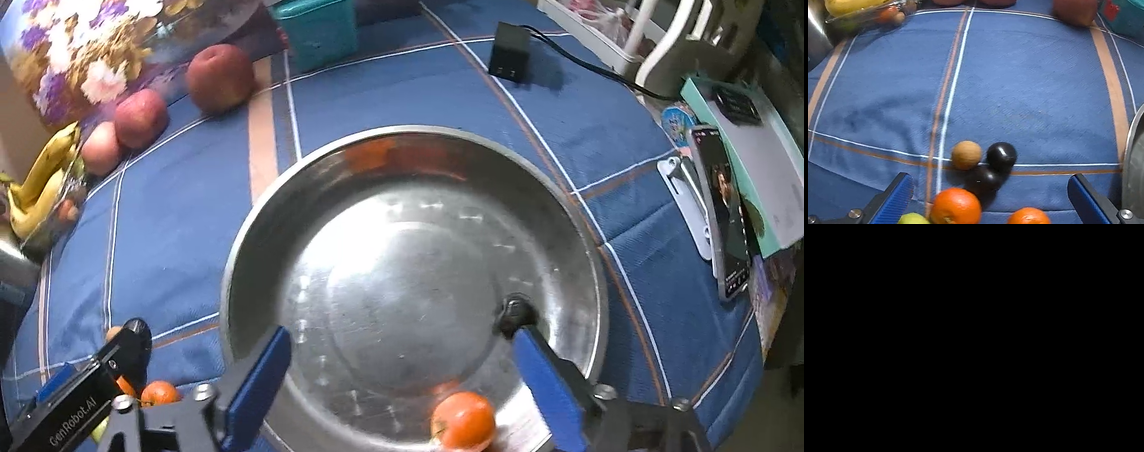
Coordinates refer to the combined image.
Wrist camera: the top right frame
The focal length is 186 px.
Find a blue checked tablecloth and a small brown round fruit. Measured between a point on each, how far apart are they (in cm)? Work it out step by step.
Blue checked tablecloth: pixel (1016, 75), depth ≈ 20.5 cm
Small brown round fruit: pixel (966, 154), depth ≈ 15.2 cm
Offset across the image ≈ 9.3 cm
Depth offset = 20.5 - 15.2 = 5.3 cm
Straight-line distance = √(offset across the image² + depth offset²) = √(9.3² + 5.3²) = 10.7 cm
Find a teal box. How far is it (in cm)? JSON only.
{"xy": [1126, 10], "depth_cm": 20.8}
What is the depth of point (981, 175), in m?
0.145
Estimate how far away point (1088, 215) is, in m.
0.077
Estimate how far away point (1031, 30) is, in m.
0.237
